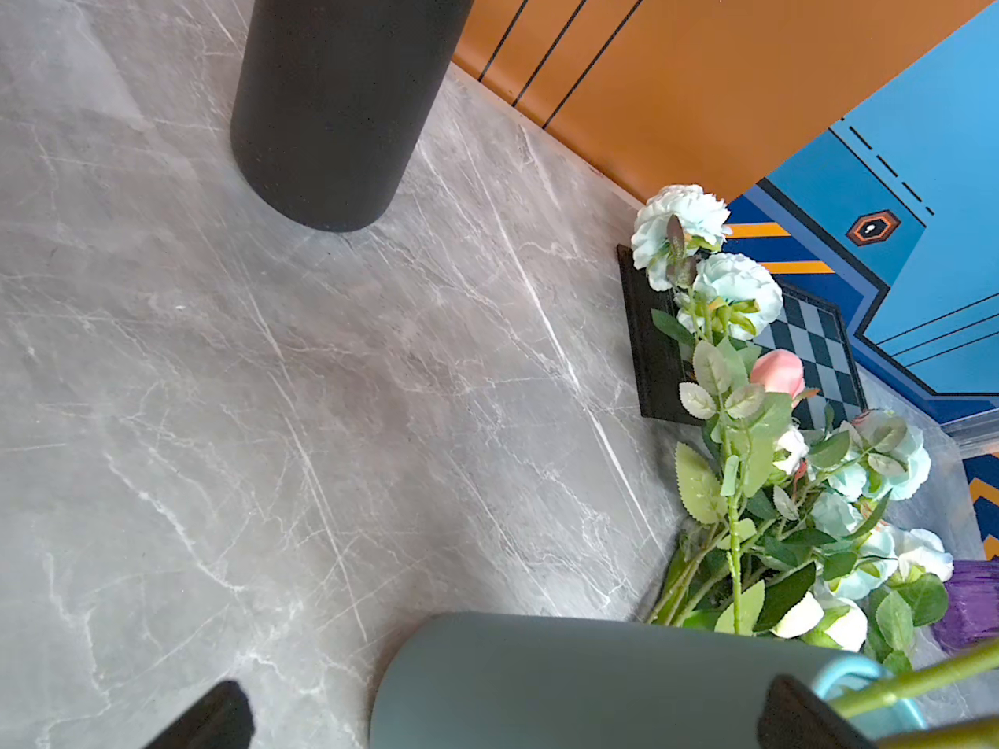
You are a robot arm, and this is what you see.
Question: Along the approach direction, how far must the gripper still advance to reach the pink bud seen at x=779, y=373?
a) 0.17 metres
b) 0.32 metres
c) 1.15 metres
d) 0.61 metres
Answer: b

